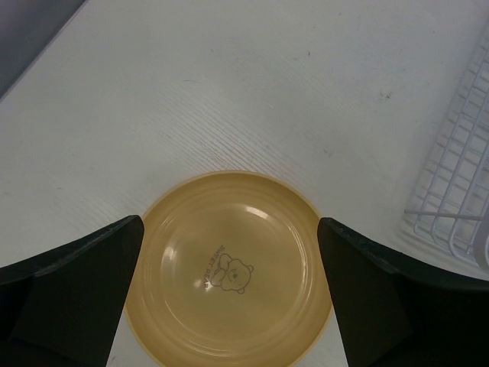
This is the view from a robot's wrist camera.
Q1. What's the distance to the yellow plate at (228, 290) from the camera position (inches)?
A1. about 11.4 inches

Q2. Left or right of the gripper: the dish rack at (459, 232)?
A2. right

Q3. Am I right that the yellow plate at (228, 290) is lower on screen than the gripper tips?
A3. yes

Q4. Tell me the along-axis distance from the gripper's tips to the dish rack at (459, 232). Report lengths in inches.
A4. about 3.3 inches

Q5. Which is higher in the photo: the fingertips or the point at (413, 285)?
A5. the fingertips

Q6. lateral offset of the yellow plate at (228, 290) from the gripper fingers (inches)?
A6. left by 0.3 inches

